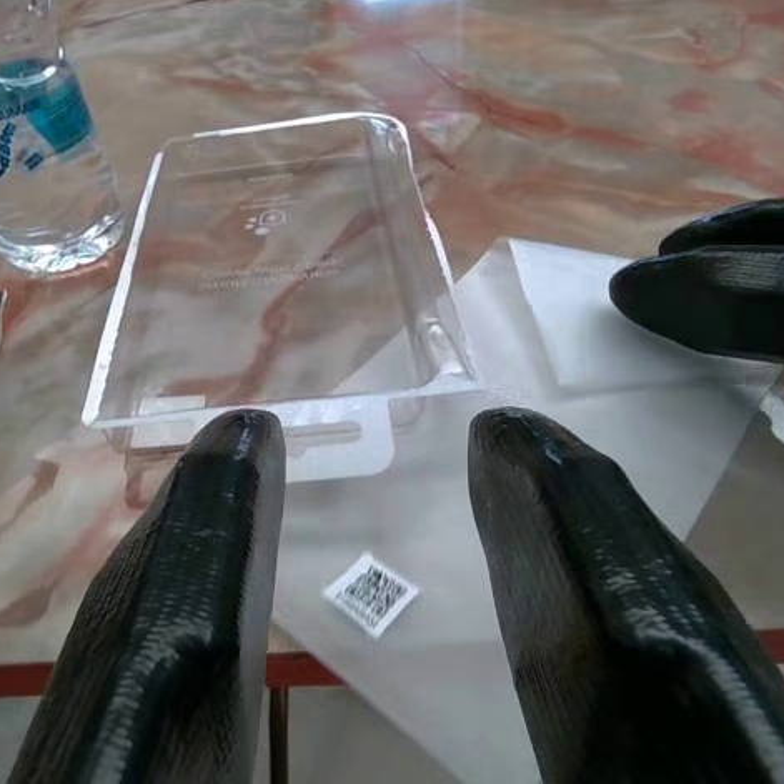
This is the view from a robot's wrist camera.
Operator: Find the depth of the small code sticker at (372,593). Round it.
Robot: around 15 centimeters
